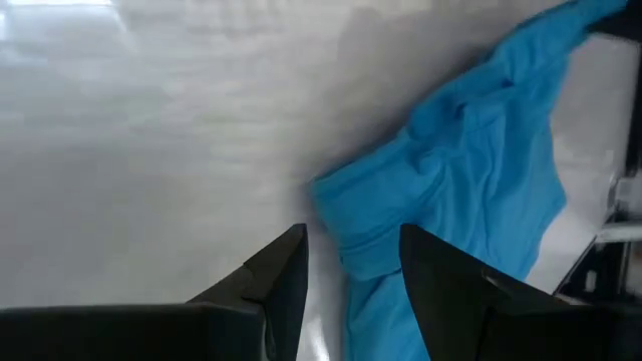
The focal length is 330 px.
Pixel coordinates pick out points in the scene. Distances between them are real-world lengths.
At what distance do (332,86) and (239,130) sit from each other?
5.7 centimetres

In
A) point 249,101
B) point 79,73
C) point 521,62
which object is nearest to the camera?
point 79,73

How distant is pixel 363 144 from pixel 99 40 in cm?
13.4

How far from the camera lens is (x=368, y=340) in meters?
0.195

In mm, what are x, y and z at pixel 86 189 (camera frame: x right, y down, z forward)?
(-80, 1, 108)

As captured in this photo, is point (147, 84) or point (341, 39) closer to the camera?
point (147, 84)

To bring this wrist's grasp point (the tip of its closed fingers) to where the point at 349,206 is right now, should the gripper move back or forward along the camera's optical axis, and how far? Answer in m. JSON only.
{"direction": "forward", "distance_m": 0.061}

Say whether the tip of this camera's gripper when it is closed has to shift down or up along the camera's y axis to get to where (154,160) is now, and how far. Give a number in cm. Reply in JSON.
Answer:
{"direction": "up", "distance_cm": 2.8}

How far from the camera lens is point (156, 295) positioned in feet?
0.431

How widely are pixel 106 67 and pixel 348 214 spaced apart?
119 millimetres

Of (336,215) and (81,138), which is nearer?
(81,138)

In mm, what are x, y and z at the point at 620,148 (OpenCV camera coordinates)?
(514, -63, 557)

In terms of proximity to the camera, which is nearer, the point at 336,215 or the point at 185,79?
the point at 185,79

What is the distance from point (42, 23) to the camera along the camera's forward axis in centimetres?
9.4

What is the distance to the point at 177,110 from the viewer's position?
122mm

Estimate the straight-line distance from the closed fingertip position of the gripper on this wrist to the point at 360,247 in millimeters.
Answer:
69

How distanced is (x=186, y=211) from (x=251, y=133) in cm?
4.3

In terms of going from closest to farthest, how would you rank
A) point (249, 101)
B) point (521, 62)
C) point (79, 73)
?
point (79, 73)
point (249, 101)
point (521, 62)

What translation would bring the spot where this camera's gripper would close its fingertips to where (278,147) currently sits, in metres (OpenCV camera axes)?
(-0.032, -0.037, 0.046)

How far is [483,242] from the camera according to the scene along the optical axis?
0.824 ft

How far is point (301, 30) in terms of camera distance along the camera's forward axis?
150 mm

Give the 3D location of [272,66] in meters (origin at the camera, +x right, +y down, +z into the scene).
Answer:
(-0.023, -0.053, 0.144)

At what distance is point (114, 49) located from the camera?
106 mm

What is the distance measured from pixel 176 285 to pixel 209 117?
7.1 centimetres

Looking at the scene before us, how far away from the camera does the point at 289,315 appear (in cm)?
7.7

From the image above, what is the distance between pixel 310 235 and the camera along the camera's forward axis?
0.594 feet
